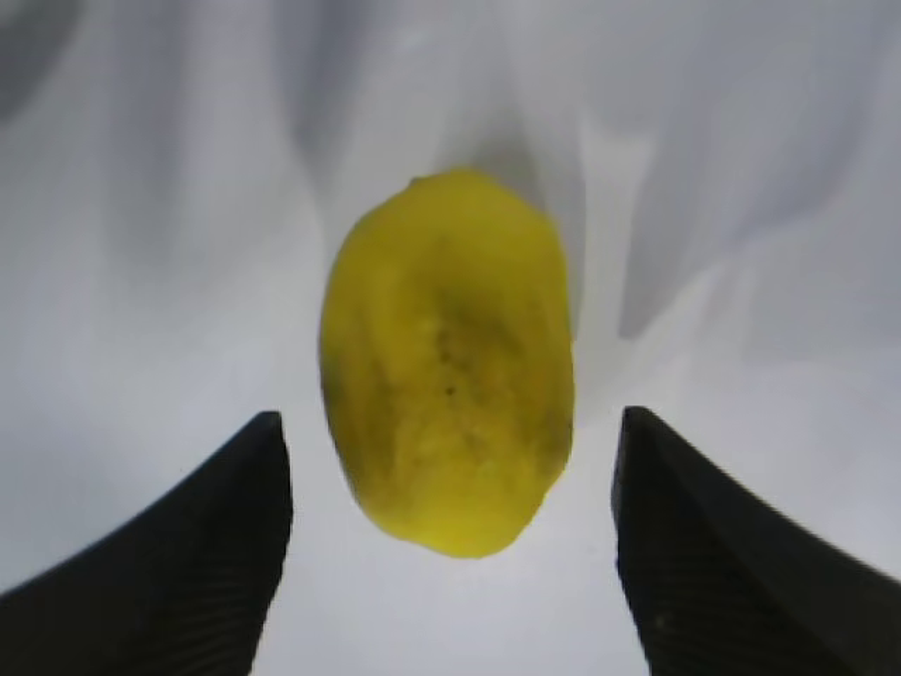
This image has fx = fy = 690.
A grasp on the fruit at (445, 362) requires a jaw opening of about 4.4 centimeters.
